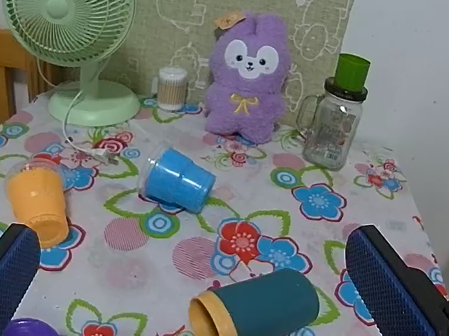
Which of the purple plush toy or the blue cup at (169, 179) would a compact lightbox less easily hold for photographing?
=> the purple plush toy
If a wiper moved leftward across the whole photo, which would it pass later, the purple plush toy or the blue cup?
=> the blue cup
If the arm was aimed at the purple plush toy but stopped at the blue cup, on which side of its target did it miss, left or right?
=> left
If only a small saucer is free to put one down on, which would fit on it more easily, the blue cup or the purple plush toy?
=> the blue cup
